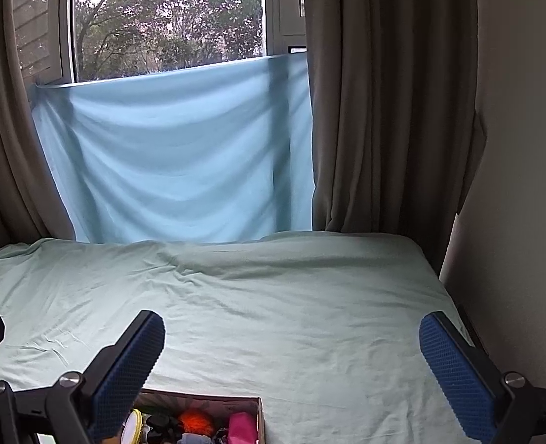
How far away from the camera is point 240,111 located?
105.4 centimetres

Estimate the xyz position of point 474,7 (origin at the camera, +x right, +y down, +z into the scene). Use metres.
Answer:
(0.615, -0.678, 0.609)

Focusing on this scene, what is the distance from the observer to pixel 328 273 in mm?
870

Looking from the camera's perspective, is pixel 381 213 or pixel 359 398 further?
pixel 381 213

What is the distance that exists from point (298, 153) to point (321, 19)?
1.741ft

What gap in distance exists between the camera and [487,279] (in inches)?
29.90

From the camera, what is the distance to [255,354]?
0.67 m

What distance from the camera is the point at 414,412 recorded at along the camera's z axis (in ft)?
1.58

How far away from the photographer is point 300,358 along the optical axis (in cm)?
64.7

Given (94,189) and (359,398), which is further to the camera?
(94,189)

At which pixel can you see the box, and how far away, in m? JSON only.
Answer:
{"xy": [262, 435], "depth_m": 0.418}

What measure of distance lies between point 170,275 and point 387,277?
660 millimetres

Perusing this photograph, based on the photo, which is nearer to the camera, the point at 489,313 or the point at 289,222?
the point at 489,313

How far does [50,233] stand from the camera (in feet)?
3.75

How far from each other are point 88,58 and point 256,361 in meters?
1.30

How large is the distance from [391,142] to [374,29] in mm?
371

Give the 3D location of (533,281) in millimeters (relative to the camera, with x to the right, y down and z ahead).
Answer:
(654, 147, 543)

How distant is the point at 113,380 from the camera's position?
0.07 meters
